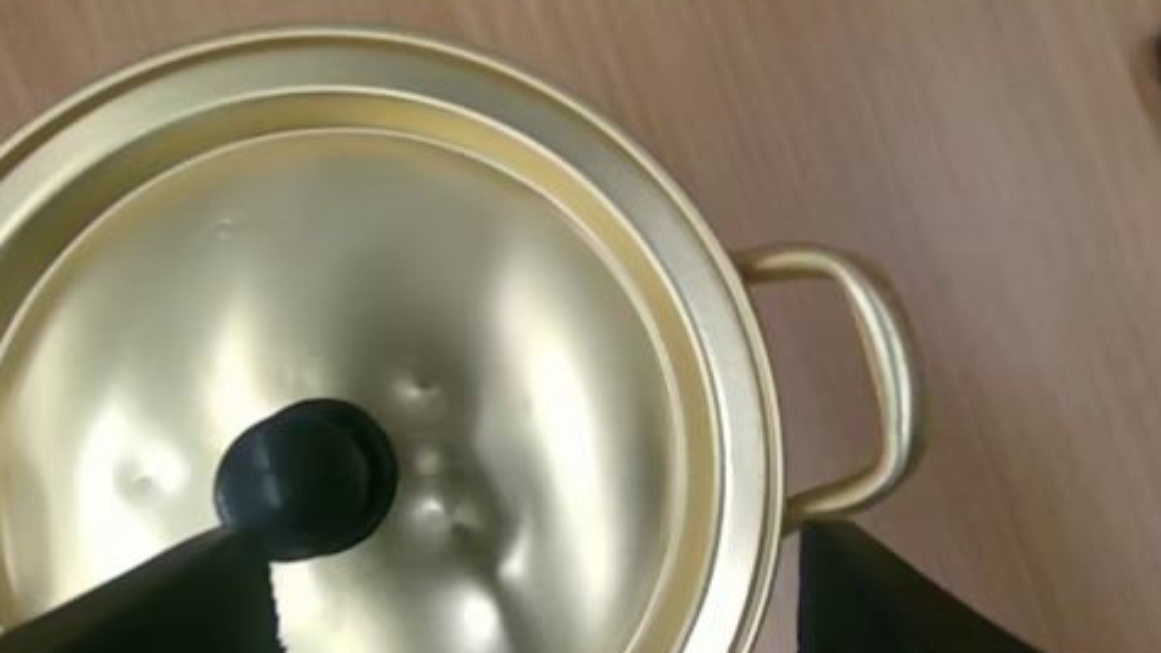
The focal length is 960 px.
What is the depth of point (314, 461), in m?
0.155
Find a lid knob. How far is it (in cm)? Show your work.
Position in the image: (309, 478)
Edges: (273, 416), (338, 548)
Size in the image = sqrt((338 - 273)^2 + (548 - 416)^2) = 147 px
Actual size: about 2.4 cm
Distance from the camera = focal length * actual size / size in the image = 960 * 2.4 / 147 = 15.7 cm
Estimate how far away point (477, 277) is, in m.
0.191
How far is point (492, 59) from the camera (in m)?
0.188
